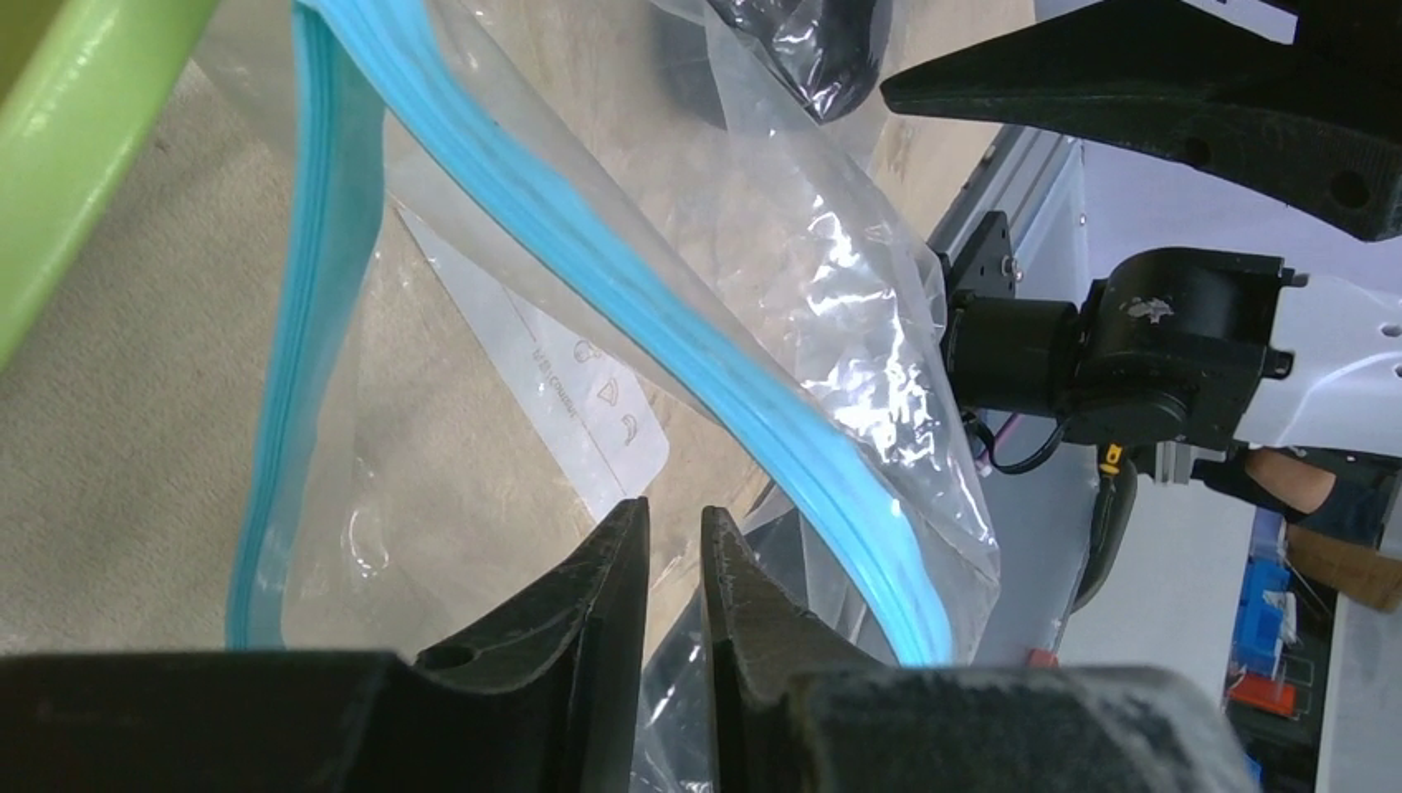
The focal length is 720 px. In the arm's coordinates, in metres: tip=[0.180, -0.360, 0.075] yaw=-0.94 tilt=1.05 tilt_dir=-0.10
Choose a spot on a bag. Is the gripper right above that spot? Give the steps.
Bag: pixel (718, 256)
Spot straight below the gripper: (488, 466)
Error right in the picture ≈ 0.092 m
Error up in the picture ≈ 0.059 m
Picture right, in the arm's axes = (cos(yaw), sin(yaw)) = (cos(-0.94), sin(-0.94)) = (0.590, -0.808)
Picture up, in the arm's axes = (-sin(yaw), cos(yaw)) = (0.808, 0.590)
Move = error right · picture right + error up · picture up = 0.092 · (0.590, -0.808) + 0.059 · (0.808, 0.590) = (0.102, -0.040) m
Goal = tip + move = (0.180, -0.360) + (0.102, -0.040) = (0.282, -0.400) m
Length of the move = √(0.102² + (-0.040)²) = 0.110 m
Lined up (within 0.02 m)? 0.110 ≥ 0.02, so no
